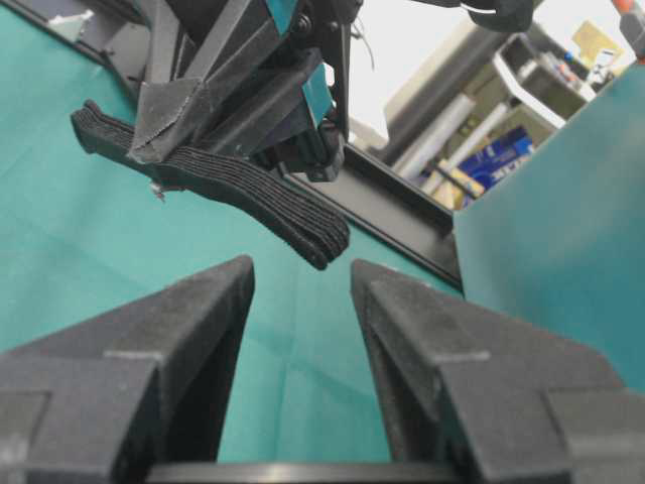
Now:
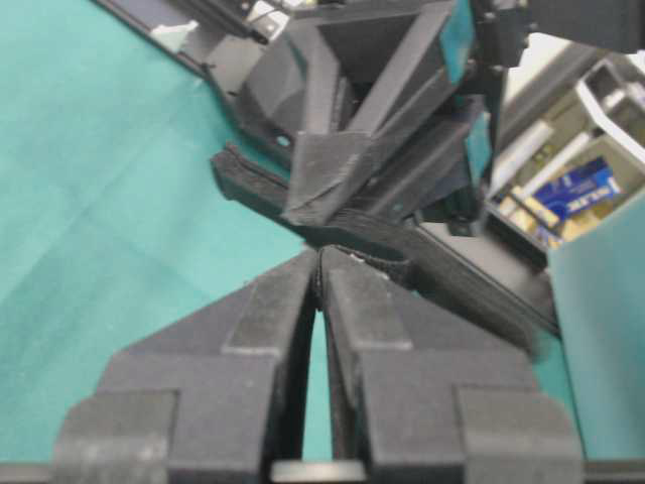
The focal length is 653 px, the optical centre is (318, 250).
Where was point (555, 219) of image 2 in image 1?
[481, 188]
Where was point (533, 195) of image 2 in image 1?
[458, 166]
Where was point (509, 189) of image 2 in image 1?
[436, 162]
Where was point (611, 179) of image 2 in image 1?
[531, 147]
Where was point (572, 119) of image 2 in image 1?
[492, 91]
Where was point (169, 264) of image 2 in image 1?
[73, 242]
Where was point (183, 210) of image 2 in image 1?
[86, 191]
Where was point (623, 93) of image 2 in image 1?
[536, 63]
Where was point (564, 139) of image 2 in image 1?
[485, 111]
